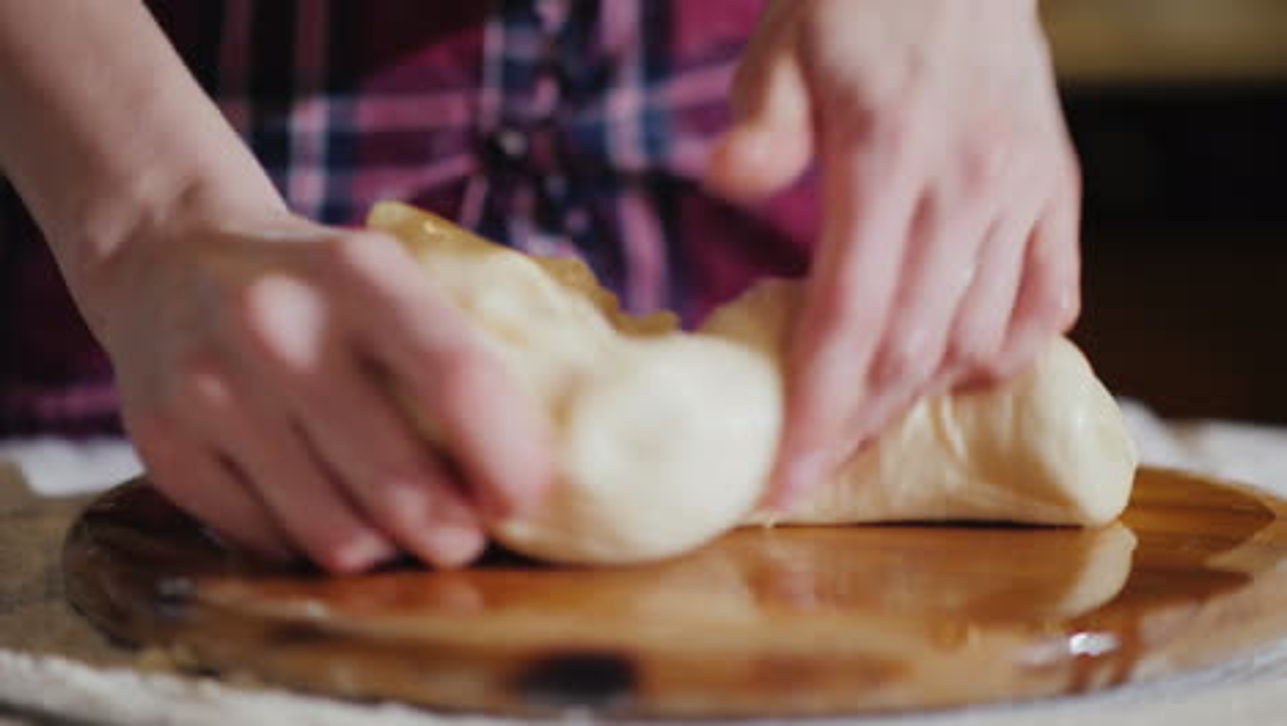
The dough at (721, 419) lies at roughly 60 centimeters from the camera.
